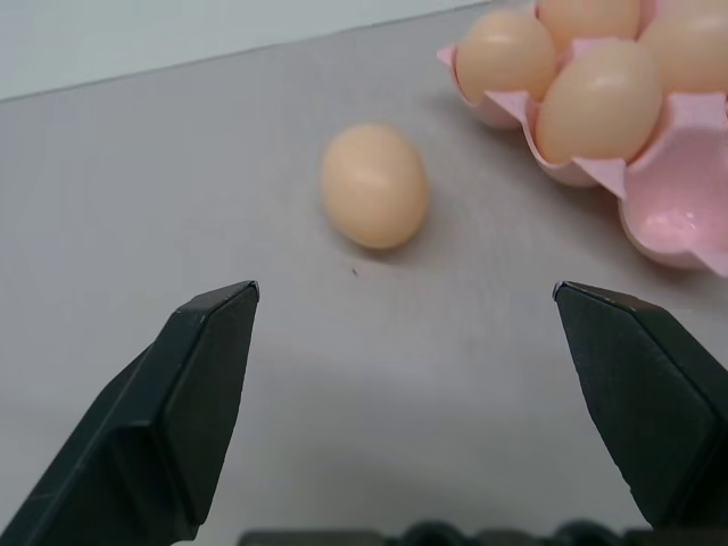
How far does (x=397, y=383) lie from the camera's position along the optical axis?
141 millimetres

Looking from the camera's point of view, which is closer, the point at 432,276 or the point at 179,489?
the point at 179,489

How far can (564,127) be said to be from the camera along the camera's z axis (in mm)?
156

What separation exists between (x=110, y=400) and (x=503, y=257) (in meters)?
0.139

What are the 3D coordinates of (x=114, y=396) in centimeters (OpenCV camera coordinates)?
(-3.5, 1.7, 6.2)

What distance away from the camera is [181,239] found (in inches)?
7.17

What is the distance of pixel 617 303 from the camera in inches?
3.19

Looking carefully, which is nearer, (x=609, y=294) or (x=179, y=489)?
(x=179, y=489)

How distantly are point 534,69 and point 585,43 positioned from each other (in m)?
0.029

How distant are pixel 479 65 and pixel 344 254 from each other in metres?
0.091

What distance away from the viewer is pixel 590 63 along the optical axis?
0.499 feet

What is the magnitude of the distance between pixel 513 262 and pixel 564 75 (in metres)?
0.069

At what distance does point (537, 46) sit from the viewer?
6.66 inches

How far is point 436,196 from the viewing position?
185 mm

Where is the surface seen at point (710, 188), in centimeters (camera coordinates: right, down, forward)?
(12.2, -3.1, 15.4)

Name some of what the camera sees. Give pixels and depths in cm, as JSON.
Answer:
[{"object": "loose egg", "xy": [375, 187], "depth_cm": 15.0}]

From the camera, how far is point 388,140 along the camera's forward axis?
156mm

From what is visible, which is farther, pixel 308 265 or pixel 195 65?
pixel 195 65
